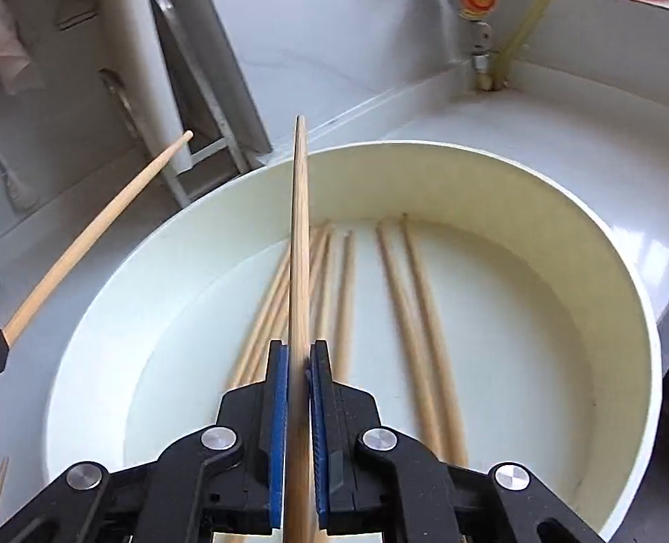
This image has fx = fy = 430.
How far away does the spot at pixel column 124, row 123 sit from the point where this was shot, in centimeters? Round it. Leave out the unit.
51

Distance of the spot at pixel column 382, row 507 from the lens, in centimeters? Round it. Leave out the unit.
7

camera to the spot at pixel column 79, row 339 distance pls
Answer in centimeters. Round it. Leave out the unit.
21

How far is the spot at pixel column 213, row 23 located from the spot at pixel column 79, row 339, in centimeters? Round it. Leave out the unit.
27

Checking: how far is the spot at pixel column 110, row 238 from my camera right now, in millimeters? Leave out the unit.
447

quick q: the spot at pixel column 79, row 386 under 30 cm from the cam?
yes

